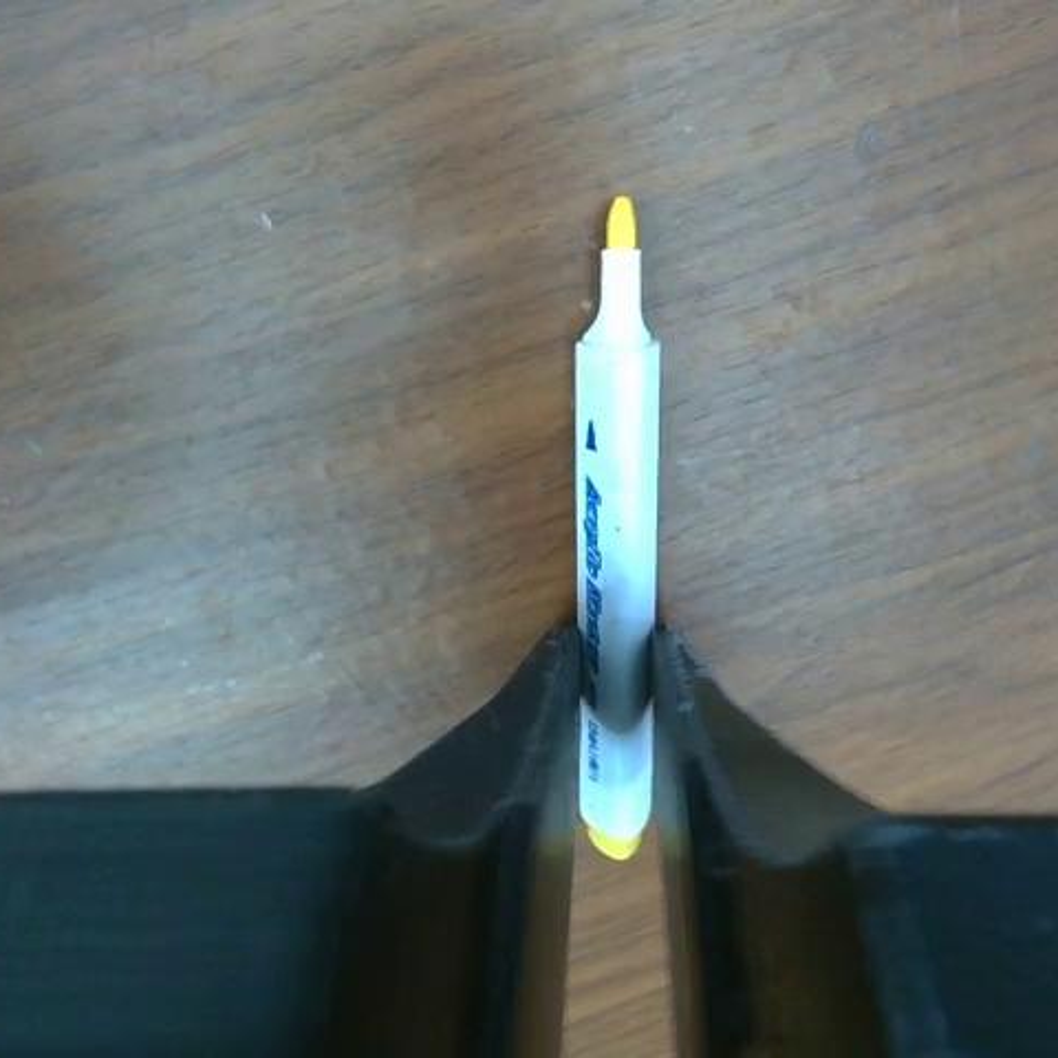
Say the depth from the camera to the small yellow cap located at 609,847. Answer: 16 cm.
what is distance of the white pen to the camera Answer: Estimated at 13 cm.
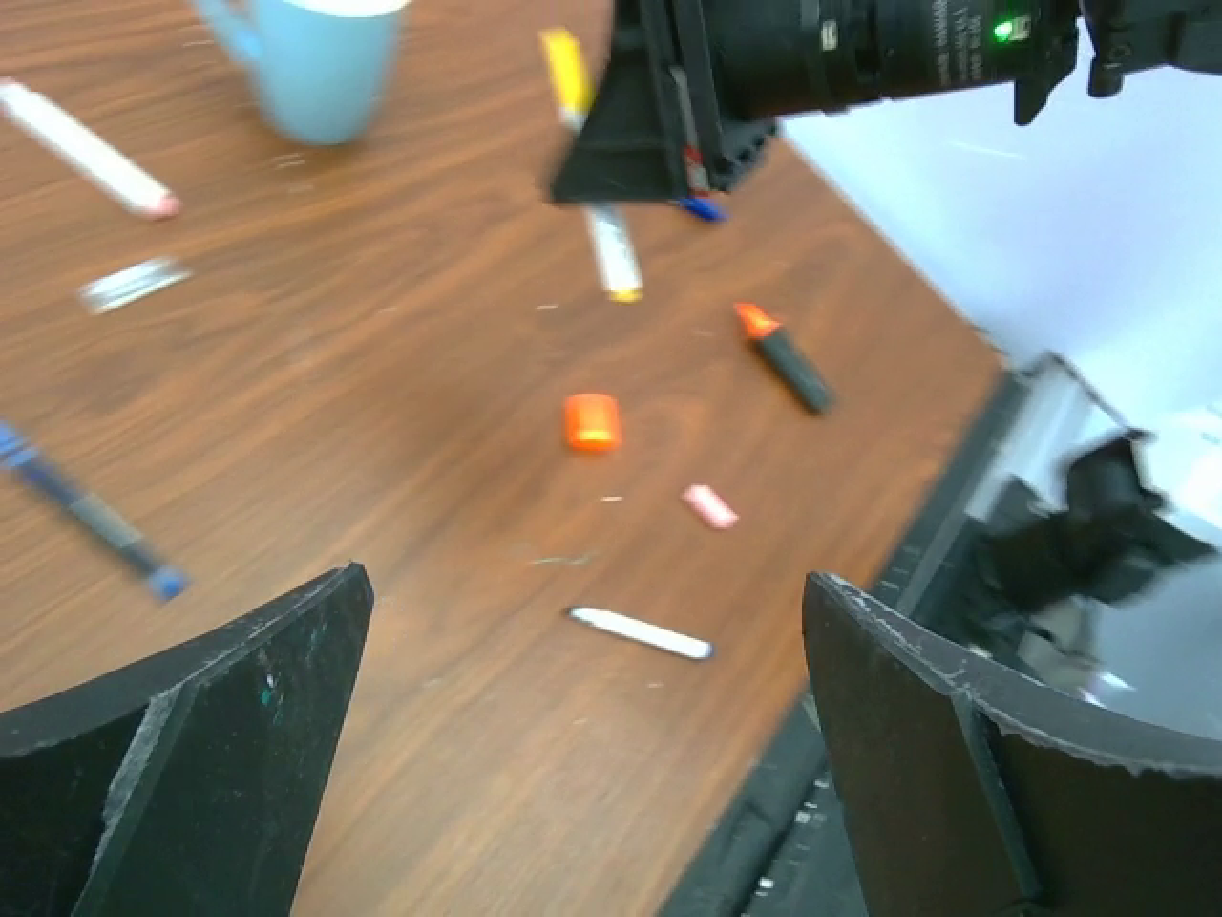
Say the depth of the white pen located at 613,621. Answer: 41 cm.
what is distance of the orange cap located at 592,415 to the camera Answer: Estimated at 45 cm.
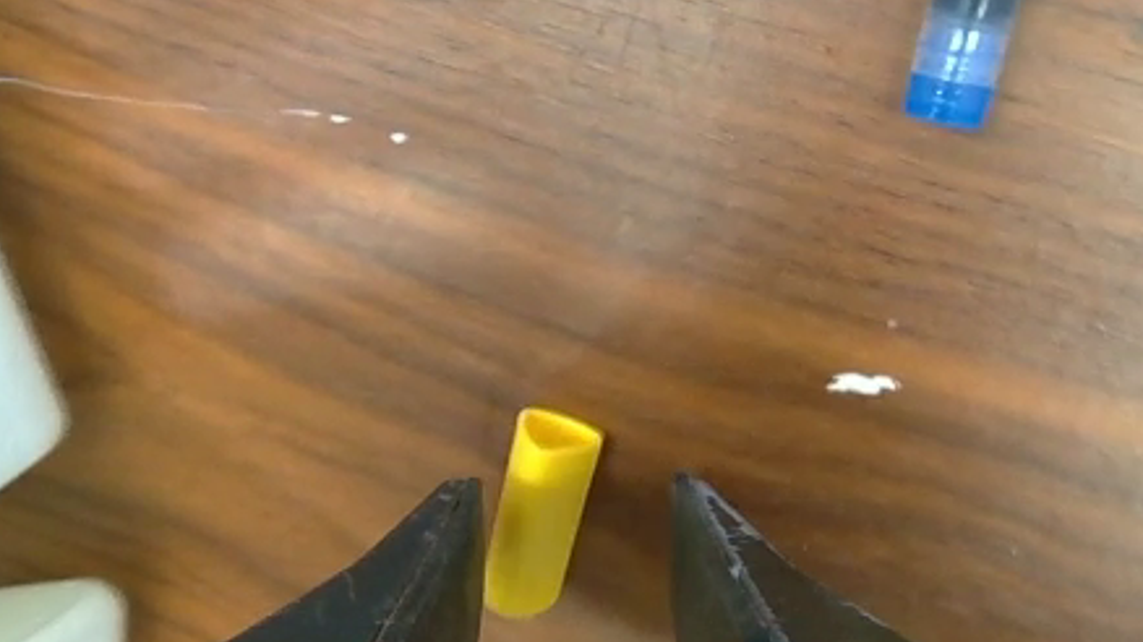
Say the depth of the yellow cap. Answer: 15 cm.
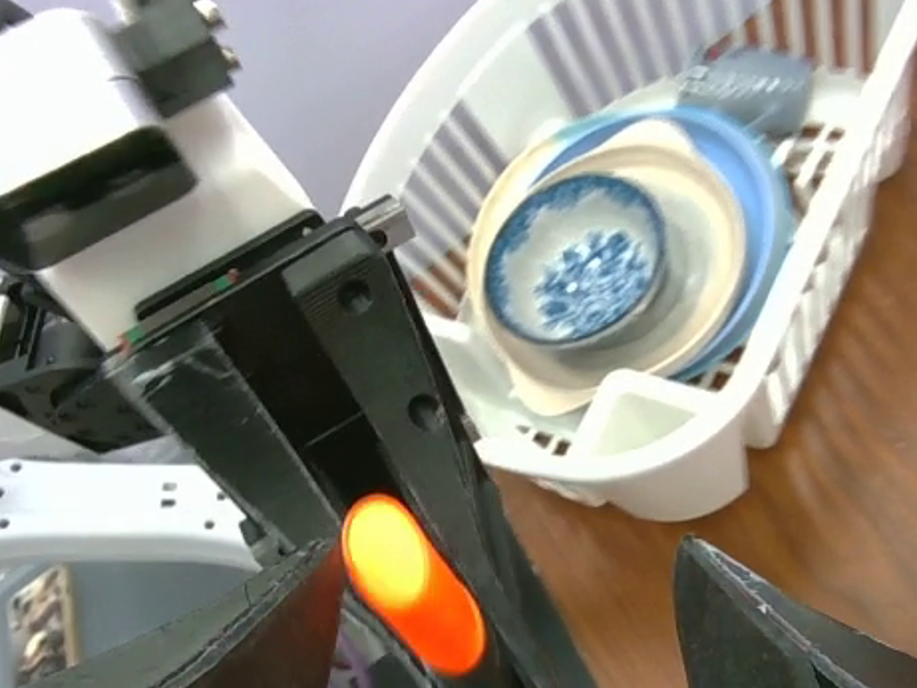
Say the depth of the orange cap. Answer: 15 cm.
